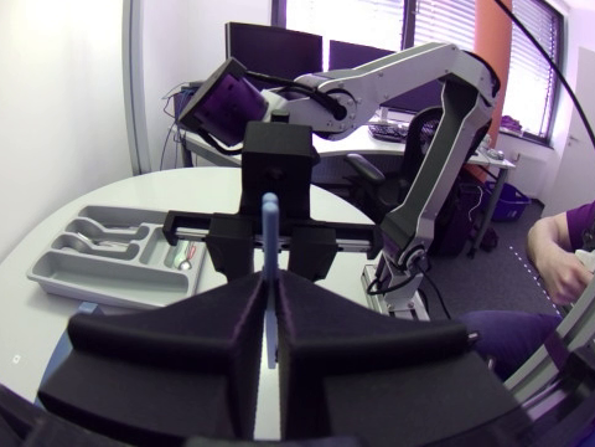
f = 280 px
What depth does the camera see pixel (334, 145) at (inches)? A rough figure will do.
50 in
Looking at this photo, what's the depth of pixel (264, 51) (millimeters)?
1128 mm
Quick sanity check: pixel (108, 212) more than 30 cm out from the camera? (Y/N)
Y
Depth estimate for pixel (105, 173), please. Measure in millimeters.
956 mm
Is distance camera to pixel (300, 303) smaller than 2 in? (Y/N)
N
